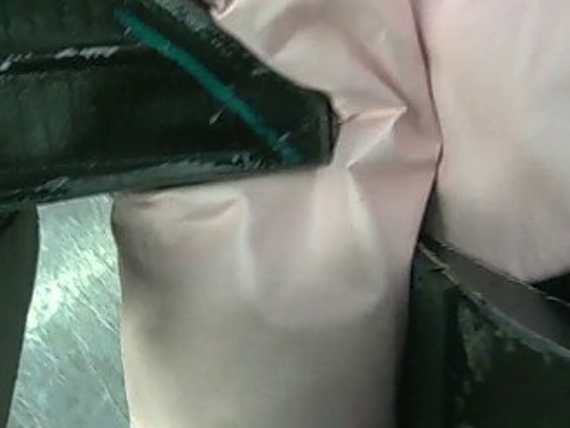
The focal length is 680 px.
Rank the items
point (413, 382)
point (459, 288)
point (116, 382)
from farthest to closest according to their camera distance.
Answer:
1. point (116, 382)
2. point (413, 382)
3. point (459, 288)

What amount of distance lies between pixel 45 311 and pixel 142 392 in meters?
0.11

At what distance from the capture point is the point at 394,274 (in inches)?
4.73

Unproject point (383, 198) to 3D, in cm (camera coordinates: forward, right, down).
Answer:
(12.0, 1.7, -0.3)

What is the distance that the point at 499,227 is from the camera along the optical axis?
0.12m

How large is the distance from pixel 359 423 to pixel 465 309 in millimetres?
38

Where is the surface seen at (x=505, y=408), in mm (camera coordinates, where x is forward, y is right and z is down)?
(86, 26, 23)

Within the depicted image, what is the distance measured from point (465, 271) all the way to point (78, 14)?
7.4 centimetres

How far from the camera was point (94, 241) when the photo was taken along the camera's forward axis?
8.46 inches

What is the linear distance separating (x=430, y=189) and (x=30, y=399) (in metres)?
0.18

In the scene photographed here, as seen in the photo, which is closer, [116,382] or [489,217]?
[489,217]

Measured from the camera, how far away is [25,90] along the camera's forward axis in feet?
0.36

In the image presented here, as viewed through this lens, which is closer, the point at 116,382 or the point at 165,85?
the point at 165,85

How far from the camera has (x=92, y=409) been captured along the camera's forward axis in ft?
0.74

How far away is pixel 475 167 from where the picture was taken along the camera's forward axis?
118 millimetres

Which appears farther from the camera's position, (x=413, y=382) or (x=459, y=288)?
(x=413, y=382)

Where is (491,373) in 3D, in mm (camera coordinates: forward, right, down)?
(89, 25, 19)

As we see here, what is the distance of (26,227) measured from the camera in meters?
0.14

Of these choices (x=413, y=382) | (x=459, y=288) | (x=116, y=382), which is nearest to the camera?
(x=459, y=288)

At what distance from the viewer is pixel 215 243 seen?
12.2 centimetres

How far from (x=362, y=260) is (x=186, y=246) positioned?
0.03 metres

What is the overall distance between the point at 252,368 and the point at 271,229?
0.03 m

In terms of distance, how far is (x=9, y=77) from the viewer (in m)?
0.11
